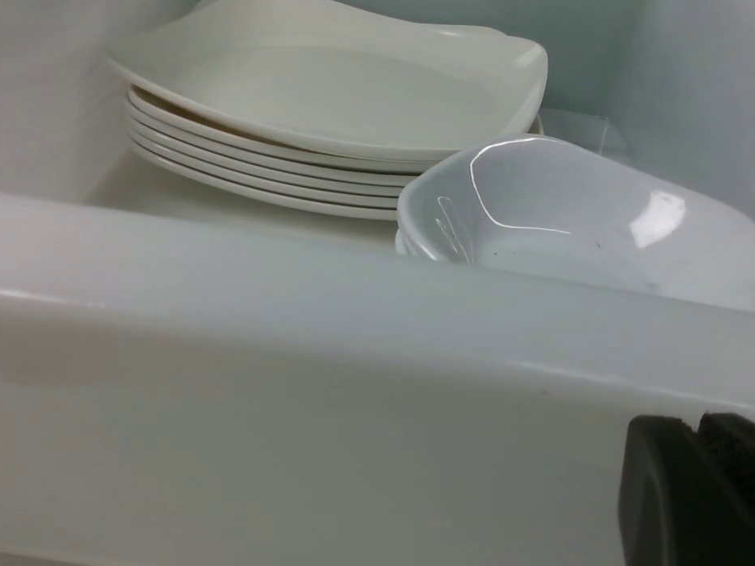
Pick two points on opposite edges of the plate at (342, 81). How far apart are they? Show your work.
Physical span: about 23.9 cm
Edges: (144, 33), (532, 121)
Span in the image = sqrt((532 - 144)^2 + (121 - 33)^2) = 398 px
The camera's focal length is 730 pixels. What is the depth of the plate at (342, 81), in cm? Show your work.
Depth = focal length * physical span / span in the image = 730 * 23.9 / 398 = 43.8 cm
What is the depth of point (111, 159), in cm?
42.0
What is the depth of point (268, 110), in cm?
41.7
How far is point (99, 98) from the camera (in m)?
0.41
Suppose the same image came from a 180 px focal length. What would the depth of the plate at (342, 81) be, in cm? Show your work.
Depth = focal length * physical span / span in the image = 180 * 23.9 / 398 = 10.8 cm
